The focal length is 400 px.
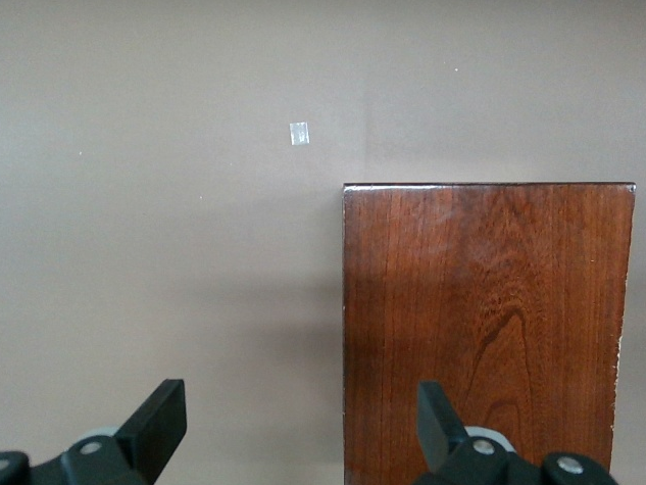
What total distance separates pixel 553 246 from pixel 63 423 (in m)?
0.72

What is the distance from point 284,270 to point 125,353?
0.915 ft

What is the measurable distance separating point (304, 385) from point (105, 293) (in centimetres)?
32.9

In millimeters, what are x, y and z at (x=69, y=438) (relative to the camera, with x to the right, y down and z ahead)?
(-399, 309, 616)

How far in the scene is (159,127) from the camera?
0.56 metres

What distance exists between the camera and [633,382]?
1.891 ft

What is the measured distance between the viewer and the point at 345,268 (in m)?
0.36

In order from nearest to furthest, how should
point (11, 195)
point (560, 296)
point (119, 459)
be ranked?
point (119, 459) < point (560, 296) < point (11, 195)

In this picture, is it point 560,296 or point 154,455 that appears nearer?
point 154,455

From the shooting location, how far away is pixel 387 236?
355 millimetres

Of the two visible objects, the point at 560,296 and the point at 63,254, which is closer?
the point at 560,296

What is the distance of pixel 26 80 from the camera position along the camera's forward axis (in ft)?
1.83

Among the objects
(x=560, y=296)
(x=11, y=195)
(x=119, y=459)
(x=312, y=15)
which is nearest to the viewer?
(x=119, y=459)

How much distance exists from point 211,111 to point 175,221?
0.537ft

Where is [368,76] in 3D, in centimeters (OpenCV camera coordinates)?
(6.3, -22.7, 54.1)

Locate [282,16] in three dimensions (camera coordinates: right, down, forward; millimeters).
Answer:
(-55, -305, 535)

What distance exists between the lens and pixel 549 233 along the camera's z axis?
350 millimetres

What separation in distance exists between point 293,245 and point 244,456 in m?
0.34

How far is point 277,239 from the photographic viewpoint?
571 millimetres

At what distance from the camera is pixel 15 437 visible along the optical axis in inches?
24.39

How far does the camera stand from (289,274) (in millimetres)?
576

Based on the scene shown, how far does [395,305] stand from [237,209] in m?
0.30

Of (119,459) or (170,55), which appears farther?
(170,55)
